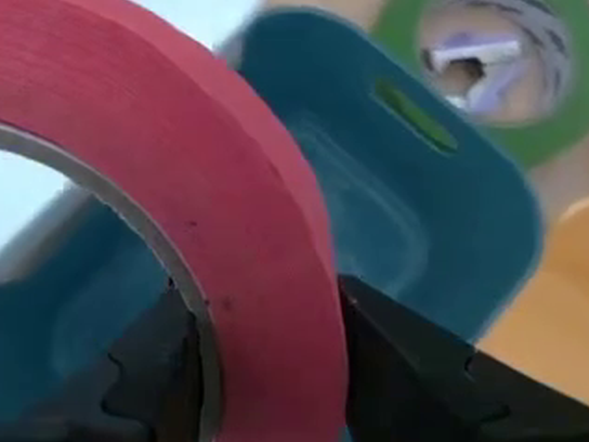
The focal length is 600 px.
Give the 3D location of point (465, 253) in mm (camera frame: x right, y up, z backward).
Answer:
(74, -14, -275)

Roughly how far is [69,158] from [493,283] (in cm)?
19.9

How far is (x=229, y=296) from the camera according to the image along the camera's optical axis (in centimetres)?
7.8

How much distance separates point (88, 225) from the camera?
9.81 inches

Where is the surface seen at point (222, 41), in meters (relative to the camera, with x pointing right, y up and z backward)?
(-0.029, 0.071, -0.236)

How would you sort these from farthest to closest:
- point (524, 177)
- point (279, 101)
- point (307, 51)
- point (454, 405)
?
point (279, 101), point (307, 51), point (524, 177), point (454, 405)

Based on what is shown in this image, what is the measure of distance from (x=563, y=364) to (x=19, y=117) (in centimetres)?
29.7

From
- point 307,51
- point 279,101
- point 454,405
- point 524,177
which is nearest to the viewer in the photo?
point 454,405

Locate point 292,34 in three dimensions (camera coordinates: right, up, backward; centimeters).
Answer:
(-0.1, 7.8, -25.1)

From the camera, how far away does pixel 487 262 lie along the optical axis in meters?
0.255

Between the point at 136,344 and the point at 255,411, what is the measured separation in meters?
0.021

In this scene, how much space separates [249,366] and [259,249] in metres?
0.017

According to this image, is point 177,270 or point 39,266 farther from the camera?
point 39,266

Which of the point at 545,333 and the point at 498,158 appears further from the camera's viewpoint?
the point at 545,333

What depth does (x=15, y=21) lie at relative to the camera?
0.065m

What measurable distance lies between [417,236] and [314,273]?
234mm

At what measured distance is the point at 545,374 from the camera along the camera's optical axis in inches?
11.95

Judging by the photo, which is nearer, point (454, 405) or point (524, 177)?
point (454, 405)

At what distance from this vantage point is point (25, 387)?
9.08 inches

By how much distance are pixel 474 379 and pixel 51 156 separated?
5.6 cm

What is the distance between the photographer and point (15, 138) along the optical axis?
0.231ft

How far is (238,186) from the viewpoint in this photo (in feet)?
0.242

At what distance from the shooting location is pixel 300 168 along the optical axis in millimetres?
85
